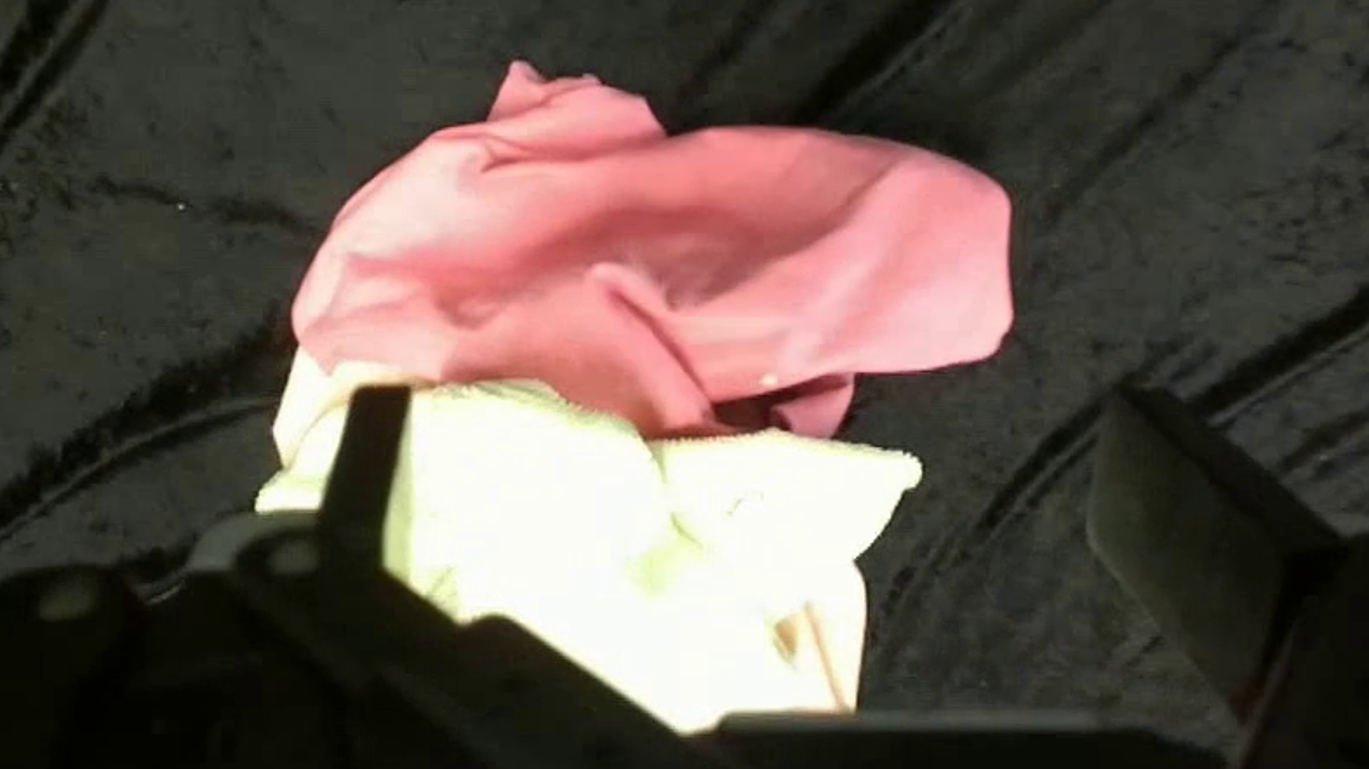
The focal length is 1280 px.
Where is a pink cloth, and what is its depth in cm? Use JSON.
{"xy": [687, 275], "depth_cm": 43.4}
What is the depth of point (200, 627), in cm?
11.3
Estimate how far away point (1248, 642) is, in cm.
12.9
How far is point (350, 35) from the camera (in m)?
0.502
